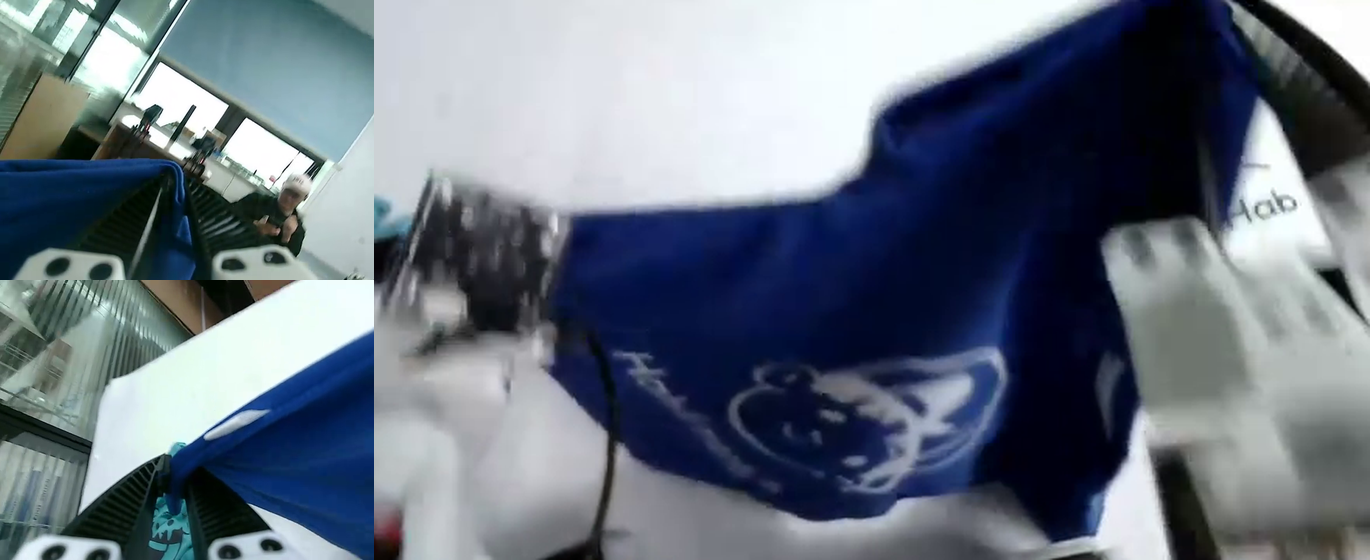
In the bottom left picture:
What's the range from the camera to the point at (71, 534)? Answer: 3.1 inches
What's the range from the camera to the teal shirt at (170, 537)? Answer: 14.6 inches
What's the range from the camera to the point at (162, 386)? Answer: 22.5 inches
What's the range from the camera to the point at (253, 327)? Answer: 19.3 inches
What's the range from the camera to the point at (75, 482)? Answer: 24.8 inches
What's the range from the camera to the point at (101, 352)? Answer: 34.7 inches
